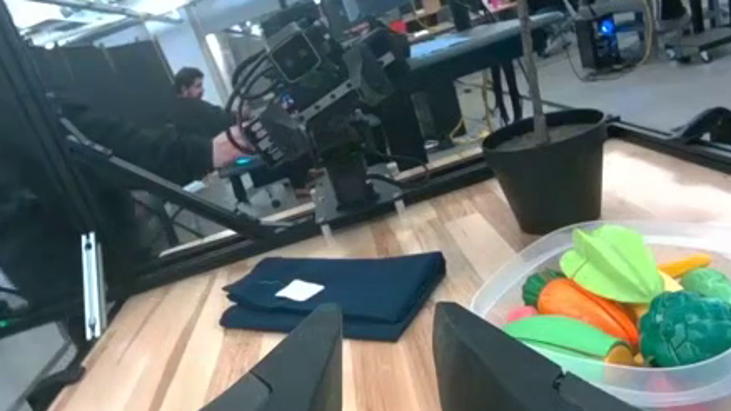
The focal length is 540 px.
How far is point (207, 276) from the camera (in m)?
0.763
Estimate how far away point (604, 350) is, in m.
0.294
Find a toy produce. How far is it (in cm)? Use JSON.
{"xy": [690, 324], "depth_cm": 27.0}
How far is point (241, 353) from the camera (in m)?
0.524
